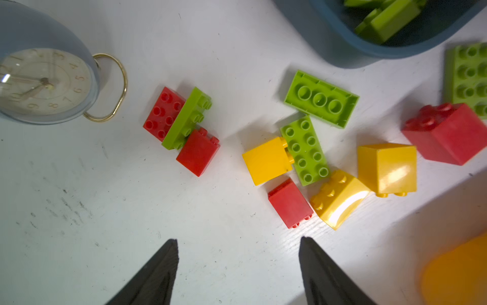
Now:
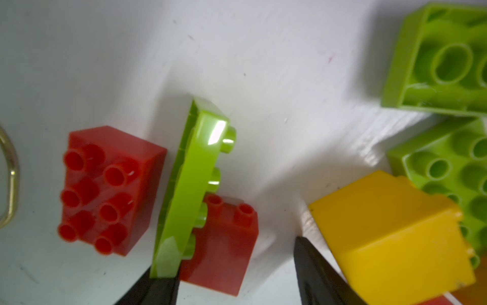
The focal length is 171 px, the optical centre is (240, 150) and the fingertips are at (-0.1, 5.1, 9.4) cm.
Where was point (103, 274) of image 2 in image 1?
[144, 160]
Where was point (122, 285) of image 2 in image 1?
[151, 168]
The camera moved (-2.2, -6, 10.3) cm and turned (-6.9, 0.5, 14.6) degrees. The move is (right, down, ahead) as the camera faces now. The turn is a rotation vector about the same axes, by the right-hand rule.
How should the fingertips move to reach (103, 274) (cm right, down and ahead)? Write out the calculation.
In image 1: (144, 160)
Lens distortion: small
Without the rotation = (144, 160) rotated by (6.9, -0.5, -14.6) degrees = (146, 164)
Disparity in y = 164 − 274 = -110 px
Pixels from centre = 164 − 150 = 14 px
Depth = (focal length × move down − pixels from centre × move ahead) ÷ disparity = (171 × (-6) − 14 × 10.3) ÷ (-110) = (-1026 − 144.2) ÷ (-110) = -1170.2 ÷ (-110) = 10.6 cm
Right of the camera ≈ -8.5 cm
Down from the camera ≈ 7.2 cm
Offset = (right, down, depth) − fingertips = (-8.5, 7.2, 10.6) − (-0.1, 5.1, 9.4) = (-8.4, 2.1, 1.2) cm
Between the fingers? no
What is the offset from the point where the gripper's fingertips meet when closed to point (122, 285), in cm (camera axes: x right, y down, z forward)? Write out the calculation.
In image 1: (151, 168)
Lens distortion: small
Without the rotation = (151, 168) rotated by (6.9, -0.5, -14.6) degrees = (155, 169)
Disparity in y = 169 − 285 = -116 px
Pixels from centre = 169 − 150 = 19 px
Depth = (focal length × move down − pixels from centre × move ahead) ÷ disparity = (171 × (-6) − 19 × 10.3) ÷ (-116) = (-1026 − 195.7) ÷ (-116) = -1221.7 ÷ (-116) = 10.5 cm
Right of the camera ≈ -7.2 cm
Down from the camera ≈ 7.7 cm
Offset = (right, down, depth) − fingertips = (-7.2, 7.7, 10.5) − (-0.1, 5.1, 9.4) = (-7.1, 2.6, 1.1) cm
Between the fingers? no
